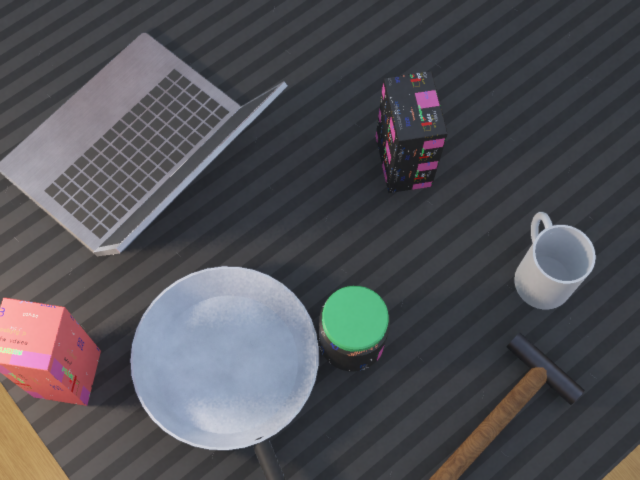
What's the camera depth reading for the pan at column 225, row 361 (cm)? Number only.

121

What's the camera depth reading for the laptop at column 127, row 145 (cm)? Number only.

132

What's the camera depth reading for the box at column 410, row 131 (cm)? Number only.

116

What's the camera depth reading for the mug at column 557, row 260 (cm)? Number only.

127

What's the camera depth reading for point column 1, row 404 (cm)? Number only.

206

